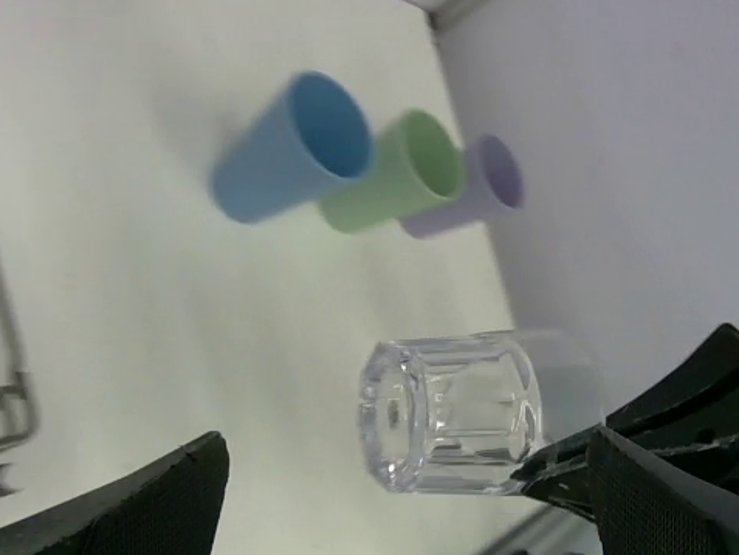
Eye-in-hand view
If the blue cup at <284, 166> were moved to the other side of the green cup at <415, 182>, which way would it travel in the picture, right or left? Answer in JSON.
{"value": "right"}
If the gripper slid straight sideways into the blue cup at <284, 166>, which side of the blue cup at <284, 166>, as the camera sees it, would take the hit, left or right? Answer in JSON.
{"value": "right"}
